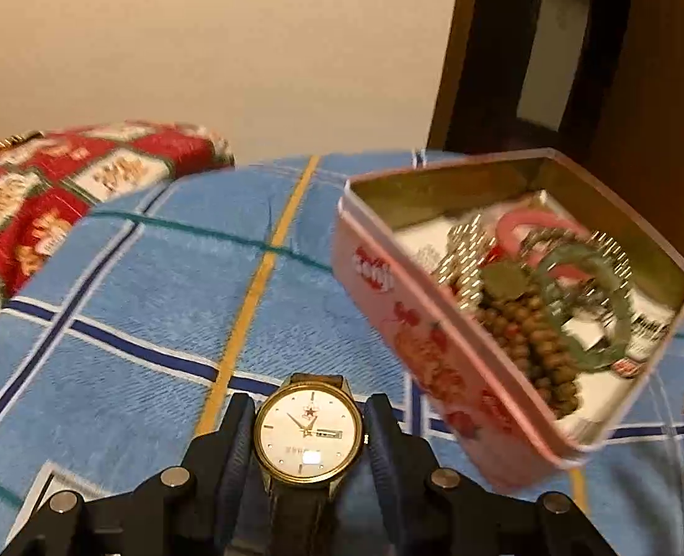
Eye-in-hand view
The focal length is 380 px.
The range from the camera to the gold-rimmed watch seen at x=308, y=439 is 11.0 cm.
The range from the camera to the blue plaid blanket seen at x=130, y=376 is 13.1 cm.
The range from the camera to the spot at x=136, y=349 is 14.0 cm.
